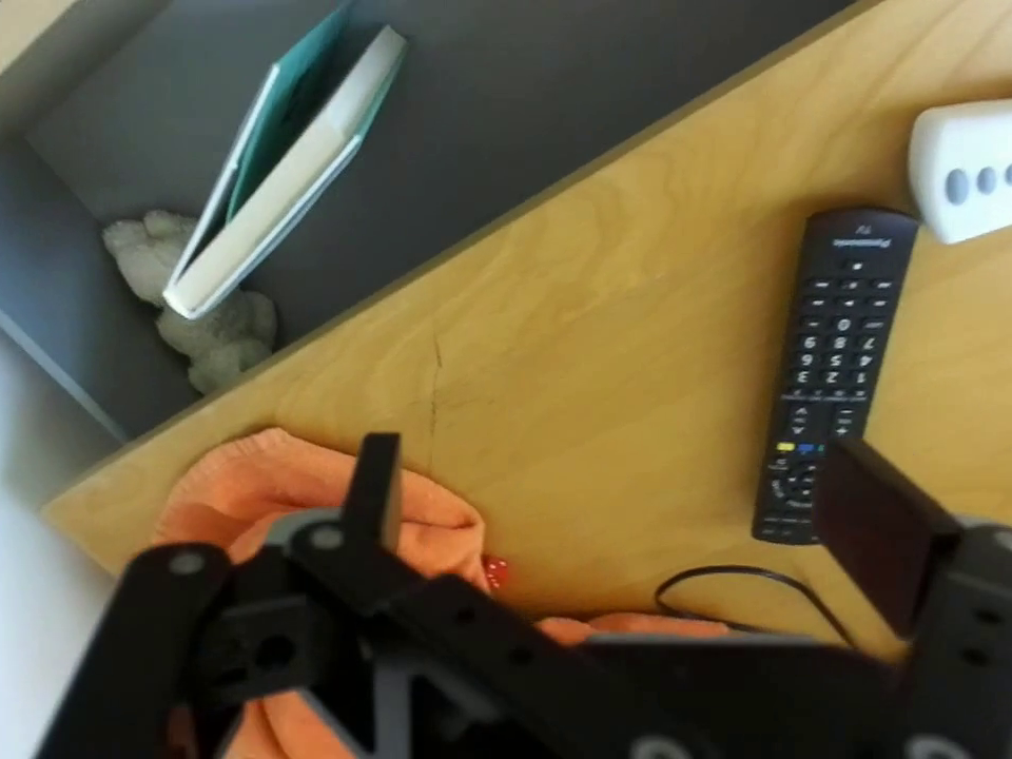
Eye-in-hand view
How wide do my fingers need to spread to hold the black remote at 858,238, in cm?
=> 4.9
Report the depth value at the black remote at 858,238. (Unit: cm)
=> 36.5
